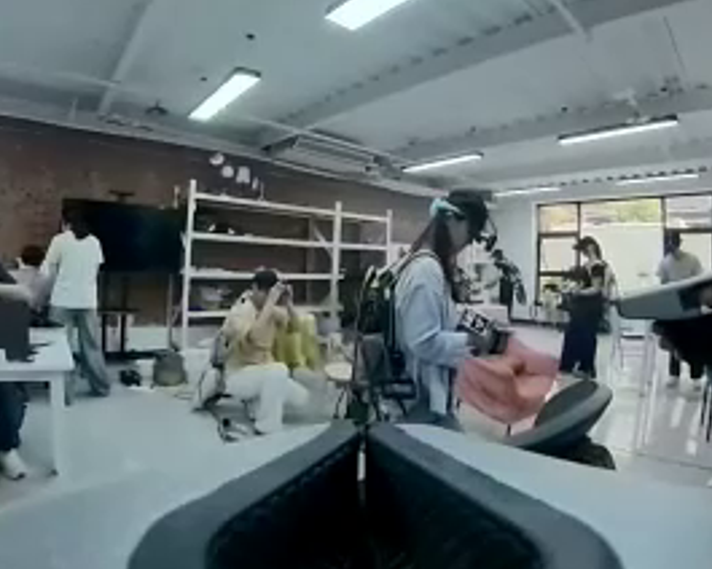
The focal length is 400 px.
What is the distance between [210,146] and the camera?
4634mm

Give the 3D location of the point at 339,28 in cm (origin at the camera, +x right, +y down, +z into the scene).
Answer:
(-11.8, -182.0, 253.5)

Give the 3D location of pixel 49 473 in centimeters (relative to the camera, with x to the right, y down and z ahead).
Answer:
(-168.2, 111.0, 190.5)

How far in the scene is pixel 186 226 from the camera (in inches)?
166.21

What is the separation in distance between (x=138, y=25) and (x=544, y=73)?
3.22 m

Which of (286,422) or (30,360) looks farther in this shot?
(286,422)

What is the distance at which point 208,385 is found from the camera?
305.5cm

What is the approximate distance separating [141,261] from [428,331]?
3710 millimetres

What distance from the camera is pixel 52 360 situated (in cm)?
152.3

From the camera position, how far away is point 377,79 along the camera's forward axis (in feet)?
11.04

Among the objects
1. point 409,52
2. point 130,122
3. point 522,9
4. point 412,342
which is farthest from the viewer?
point 130,122

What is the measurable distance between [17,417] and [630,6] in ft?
13.62

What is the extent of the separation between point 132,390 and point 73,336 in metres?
0.74

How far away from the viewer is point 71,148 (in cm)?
365.4

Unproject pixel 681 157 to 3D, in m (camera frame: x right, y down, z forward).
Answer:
(4.226, -1.517, 4.254)

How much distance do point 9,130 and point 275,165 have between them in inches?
121.38

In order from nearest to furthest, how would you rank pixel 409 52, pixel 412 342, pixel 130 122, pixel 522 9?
pixel 412 342, pixel 522 9, pixel 409 52, pixel 130 122

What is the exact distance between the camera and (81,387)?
3179mm

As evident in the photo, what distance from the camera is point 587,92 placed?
3326 mm

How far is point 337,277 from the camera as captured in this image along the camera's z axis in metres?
5.38

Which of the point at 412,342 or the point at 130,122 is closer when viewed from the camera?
the point at 412,342

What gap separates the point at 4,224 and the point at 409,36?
418.4 centimetres

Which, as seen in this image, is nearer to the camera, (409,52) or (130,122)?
(409,52)
